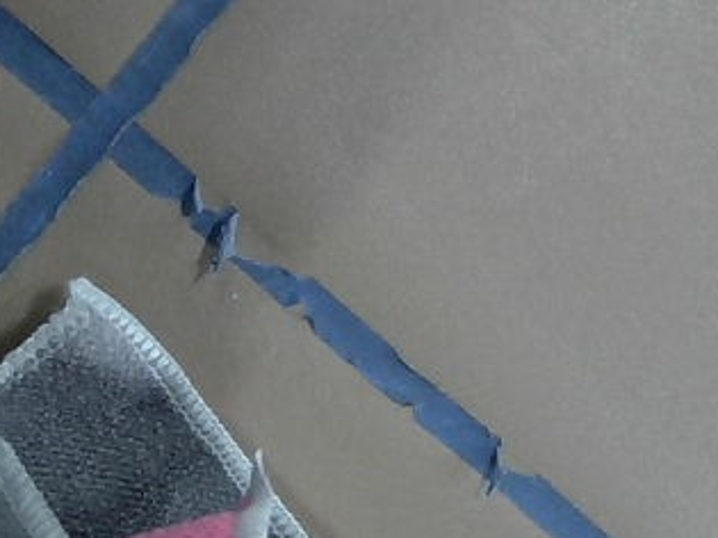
(1) depth from camera for the spot at pixel x=67, y=491
Solution: ~9.2 in
(2) How far from the camera would you say the spot at pixel x=356, y=450 is?
Solution: ~10.3 in
(3) What is the distance between the camera and the spot at pixel x=666, y=484?
Solution: ~11.4 in
(4) Please report the distance between the lens and the spot at pixel x=199, y=406.
Solution: ~9.6 in
(5) How far back from the lens is the spot at pixel x=422, y=92?
Solution: ~10.4 in
(6) How long would a straight line from the spot at pixel x=637, y=210 to the spot at pixel x=356, y=450 be?
Solution: ~3.7 in
(7) Camera-to-spot at pixel x=705, y=37 range?
Solution: ~11.3 in
(8) Need depth of the spot at pixel x=637, y=210 from the camera.
Solution: ~11.1 in
